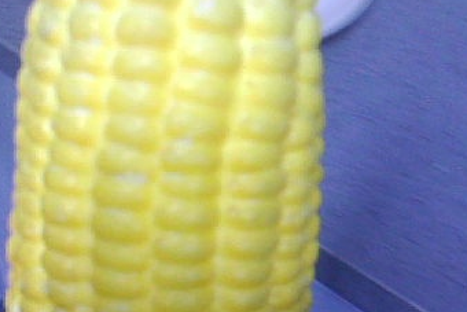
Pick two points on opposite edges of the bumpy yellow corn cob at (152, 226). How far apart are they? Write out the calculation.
Real size ≈ 4.4 cm
Edge pixels: (11, 221), (317, 233)
Size in pixels = √((317 − 11)² + (233 − 221)²) = 306 px
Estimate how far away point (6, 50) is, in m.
0.555
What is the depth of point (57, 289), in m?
0.091
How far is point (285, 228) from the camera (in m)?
0.093
